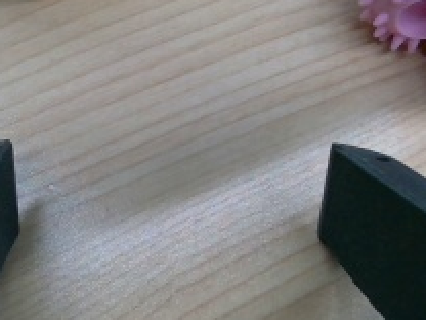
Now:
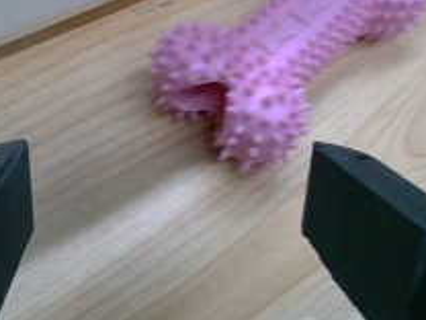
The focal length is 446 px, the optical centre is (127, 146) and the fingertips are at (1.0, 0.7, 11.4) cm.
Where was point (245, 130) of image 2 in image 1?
out of view
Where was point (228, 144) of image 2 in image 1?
out of view
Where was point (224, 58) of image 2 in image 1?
out of view
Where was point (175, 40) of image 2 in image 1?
out of view
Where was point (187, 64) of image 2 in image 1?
out of view
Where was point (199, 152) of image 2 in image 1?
[418, 91]
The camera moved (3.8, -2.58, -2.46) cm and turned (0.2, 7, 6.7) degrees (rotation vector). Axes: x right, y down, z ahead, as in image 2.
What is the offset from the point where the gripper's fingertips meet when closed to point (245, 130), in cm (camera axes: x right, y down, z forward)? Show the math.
Same point in image 1: out of view, so can't triangulate
Estimated depth ≈ 13.5 cm
Right of the camera = (x − centre x) × depth ÷ focal length = (245 − 127) × 13.5 ÷ 446 = 3.6 cm
Down from the camera = (y − centre y) × depth ÷ focal length = (130 − 146) × 13.5 ÷ 446 = -0.5 cm
From the fingertips = (right, down, depth) − fingertips = (3.6, -0.5, 13.5) − (1.0, 0.7, 11.4) = (2.6, -1.2, 2.1) cm
If I closed now, would that point be between the fingertips? no
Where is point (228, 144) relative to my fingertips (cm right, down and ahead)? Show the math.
Same point in image 1: out of view, so can't triangulate
Estimated depth ≈ 13.8 cm
Right of the camera = (x − centre x) × depth ÷ focal length = (228 − 127) × 13.8 ÷ 446 = 3.1 cm
Down from the camera = (y − centre y) × depth ÷ focal length = (144 − 146) × 13.8 ÷ 446 = -0.1 cm
From the fingertips = (right, down, depth) − fingertips = (3.1, -0.1, 13.8) − (1.0, 0.7, 11.4) = (2.1, -0.8, 2.4) cm
If I closed now, would that point be between the fingertips? no
